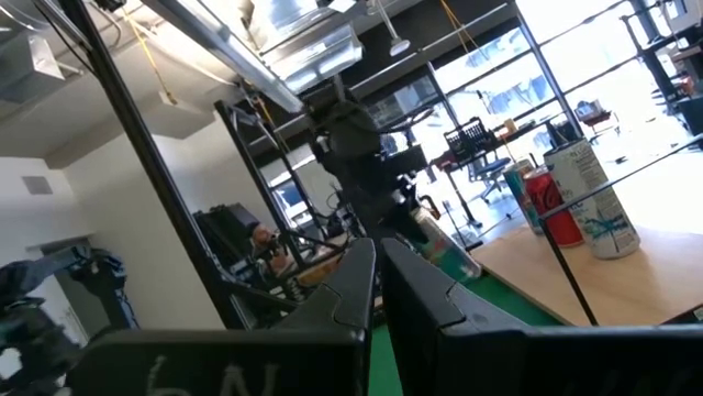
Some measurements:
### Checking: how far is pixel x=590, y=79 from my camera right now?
3.66 meters

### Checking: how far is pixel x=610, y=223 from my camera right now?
0.48 meters

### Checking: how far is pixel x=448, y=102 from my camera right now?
4.06 meters

